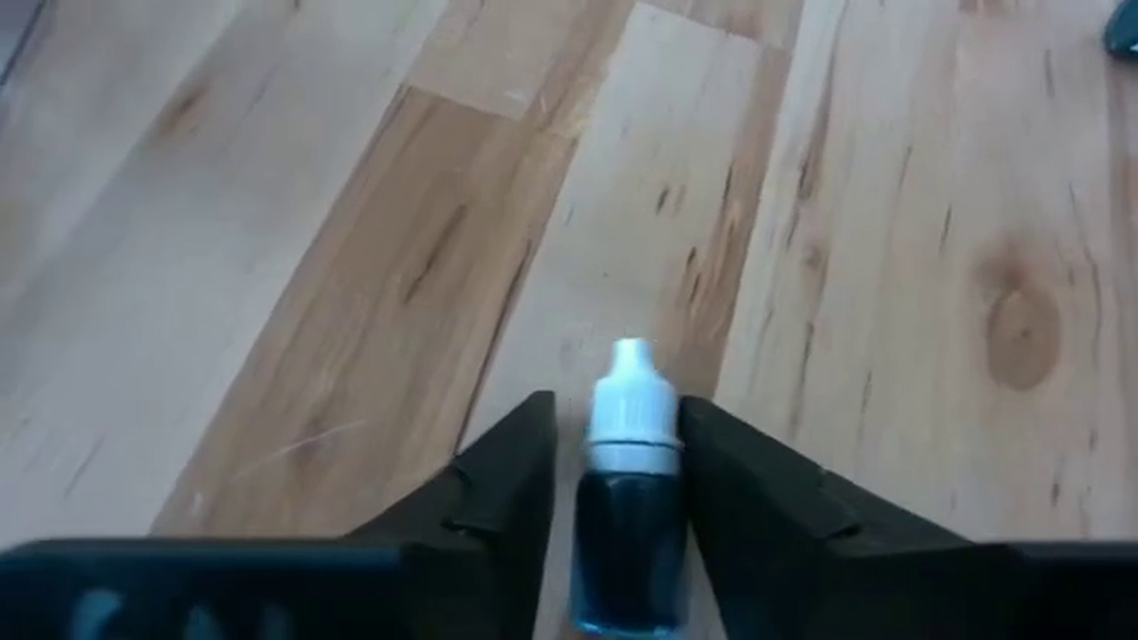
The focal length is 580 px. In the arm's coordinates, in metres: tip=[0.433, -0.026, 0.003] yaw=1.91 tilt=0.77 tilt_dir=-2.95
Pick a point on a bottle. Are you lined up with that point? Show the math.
Bottle: pixel (630, 530)
Going straight down, the gripper lands at: (626, 425)
Gap right in the image ≈ -0.005 m
Gap up in the image ≈ -0.020 m
Image right, in the arm's axes = (cos(yaw), sin(yaw)) = (cos(1.91), sin(1.91)) = (-0.333, 0.943)
Image up, in the arm's axes = (-sin(yaw), cos(yaw)) = (-0.943, -0.333)
Move = gap right · image right + gap up · image up = -0.005 · (-0.333, 0.943) + (-0.020) · (-0.943, -0.333) = (0.021, 0.002) m
New position = tip + move = (0.433, -0.026) + (0.021, 0.002) = (0.454, -0.024) m
Length of the move = √(0.021² + 0.002²) = 0.021 m
Lined up (within 0.02 m)? 0.021 ≥ 0.02, so no
